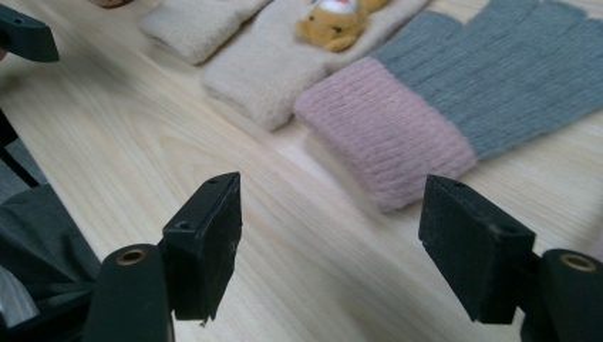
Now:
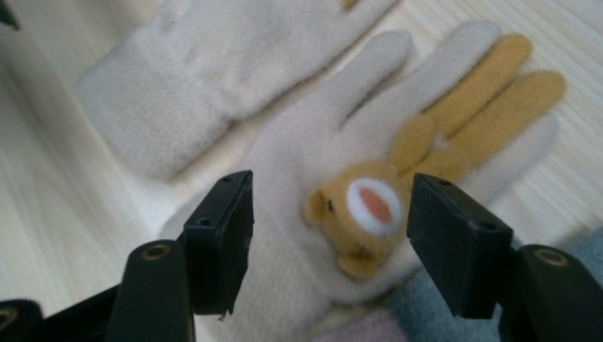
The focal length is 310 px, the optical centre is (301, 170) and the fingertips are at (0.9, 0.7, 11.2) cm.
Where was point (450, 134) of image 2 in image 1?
out of view
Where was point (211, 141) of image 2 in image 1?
[229, 29]
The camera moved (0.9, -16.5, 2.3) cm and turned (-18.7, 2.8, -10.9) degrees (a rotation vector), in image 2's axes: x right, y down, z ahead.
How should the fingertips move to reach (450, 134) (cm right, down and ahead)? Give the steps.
In image 1: out of view, so can't triangulate
Estimated depth ≈ 14.3 cm
Right of the camera = (x − centre x) × depth / focal length = (450 − 301) × 14.3 / 310 = 6.9 cm
Down from the camera = (y − centre y) × depth / focal length = (134 − 170) × 14.3 / 310 = -1.7 cm
From the fingertips = (right, down, depth) − fingertips = (6.9, -1.7, 14.3) − (0.9, 0.7, 11.2) = (6.0, -2.4, 3.1) cm
Between the fingers? no
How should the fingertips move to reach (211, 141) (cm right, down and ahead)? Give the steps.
In image 1: (229, 29)
Lens distortion: small
With the camera's turn undone = (229, 29) rotated by (18.7, -2.8, 10.9) degrees = (239, -141)
Disparity in y = -141 − 141 = -282 px
Pixels from centre = -141 − 170 = -311 px
Depth = (focal length × move down − pixels from centre × move ahead) / disparity = (310 × (-16.5) − (-311) × 2.3) / (-282) = (-5115 − (-715.3)) / (-282) = -4399.7 / (-282) = 15.6 cm
Right of the camera = (x − centre x) × depth / focal length = (211 − 301) × 15.6 / 310 = -4.5 cm
Down from the camera = (y − centre y) × depth / focal length = (141 − 170) × 15.6 / 310 = -1.5 cm
From the fingertips = (right, down, depth) − fingertips = (-4.5, -1.5, 15.6) − (0.9, 0.7, 11.2) = (-5.4, -2.2, 4.4) cm
Between the fingers? no
